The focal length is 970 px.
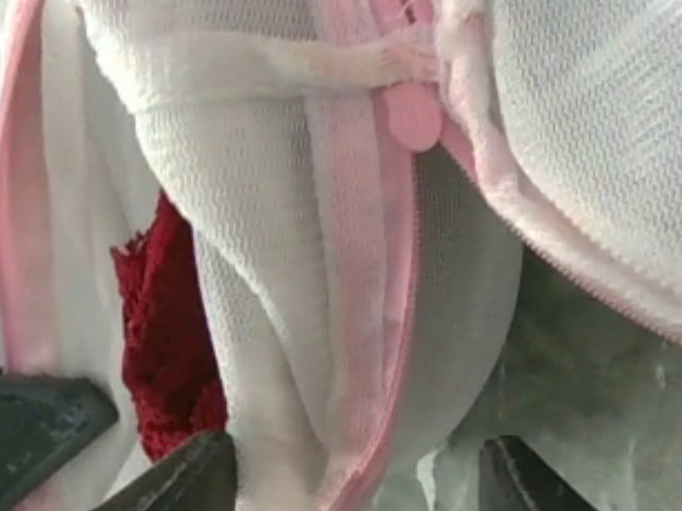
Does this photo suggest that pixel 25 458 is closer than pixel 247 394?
No

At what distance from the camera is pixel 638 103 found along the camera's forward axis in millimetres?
116

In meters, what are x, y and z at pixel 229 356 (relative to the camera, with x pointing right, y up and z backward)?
(-0.016, -0.015, -0.145)

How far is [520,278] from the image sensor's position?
0.20 metres

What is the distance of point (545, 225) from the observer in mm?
130

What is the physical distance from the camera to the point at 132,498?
112 mm

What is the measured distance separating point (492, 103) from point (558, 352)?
7.6 centimetres

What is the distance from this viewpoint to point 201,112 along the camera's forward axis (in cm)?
14.0

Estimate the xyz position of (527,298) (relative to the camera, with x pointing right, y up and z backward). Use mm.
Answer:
(39, -9, -197)

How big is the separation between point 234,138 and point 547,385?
90 mm

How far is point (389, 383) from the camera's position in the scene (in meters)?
0.14

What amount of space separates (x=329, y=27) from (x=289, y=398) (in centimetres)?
5.4

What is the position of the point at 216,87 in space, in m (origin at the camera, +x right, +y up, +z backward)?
(-0.017, 0.023, -0.140)

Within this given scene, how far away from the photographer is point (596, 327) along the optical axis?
0.583 ft

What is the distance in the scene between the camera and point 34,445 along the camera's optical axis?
0.838ft

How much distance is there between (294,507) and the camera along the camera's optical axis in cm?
14.9

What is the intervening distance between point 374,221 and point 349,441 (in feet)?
0.11

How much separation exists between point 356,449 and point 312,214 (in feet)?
0.12

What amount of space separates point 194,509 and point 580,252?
0.06 meters
